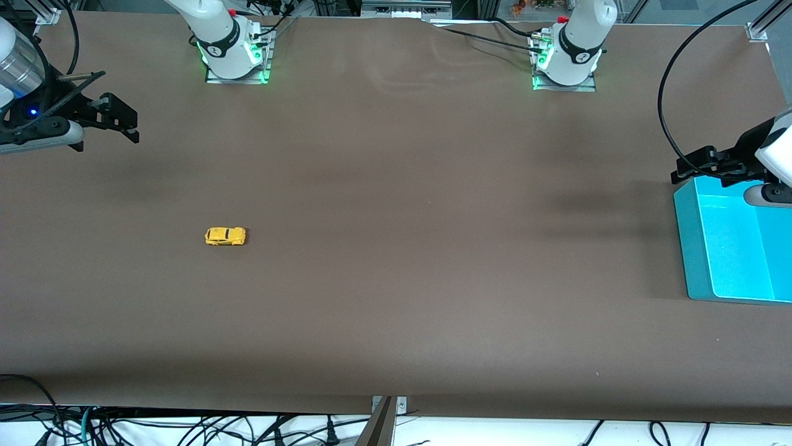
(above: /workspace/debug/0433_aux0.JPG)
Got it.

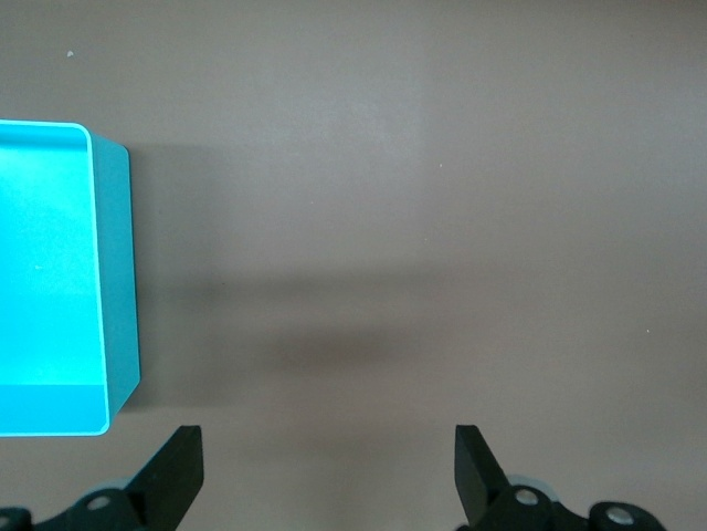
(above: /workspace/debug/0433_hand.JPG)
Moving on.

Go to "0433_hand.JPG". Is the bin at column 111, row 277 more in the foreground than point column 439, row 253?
yep

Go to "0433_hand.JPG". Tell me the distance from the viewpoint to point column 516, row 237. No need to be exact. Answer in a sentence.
It's about 56 cm away.

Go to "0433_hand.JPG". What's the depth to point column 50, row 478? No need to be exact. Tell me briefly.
Estimated at 57 cm.

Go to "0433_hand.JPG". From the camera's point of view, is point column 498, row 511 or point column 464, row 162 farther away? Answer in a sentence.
Point column 464, row 162 is the farther one.

